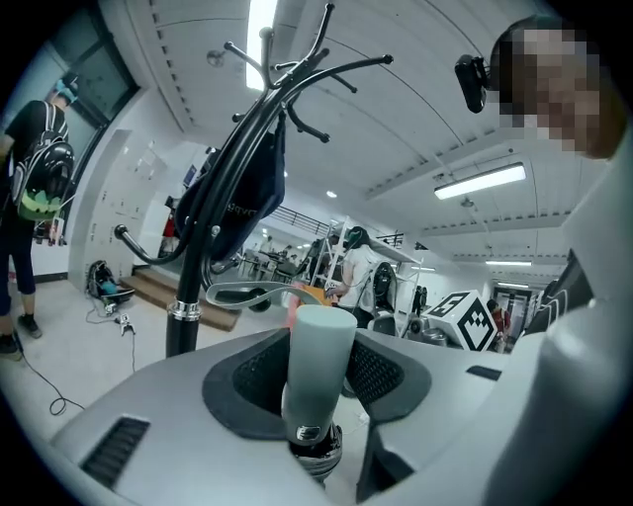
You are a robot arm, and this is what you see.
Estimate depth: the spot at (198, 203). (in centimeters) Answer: 17.3 centimeters.
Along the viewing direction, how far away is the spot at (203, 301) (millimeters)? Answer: 1867 millimeters.
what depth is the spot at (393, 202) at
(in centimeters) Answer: 276.3 centimeters.
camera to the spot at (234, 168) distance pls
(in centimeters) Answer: 18.2 centimeters.
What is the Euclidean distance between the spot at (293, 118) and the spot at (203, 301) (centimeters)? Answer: 249.7 centimeters.
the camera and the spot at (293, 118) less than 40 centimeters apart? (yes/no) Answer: Yes.
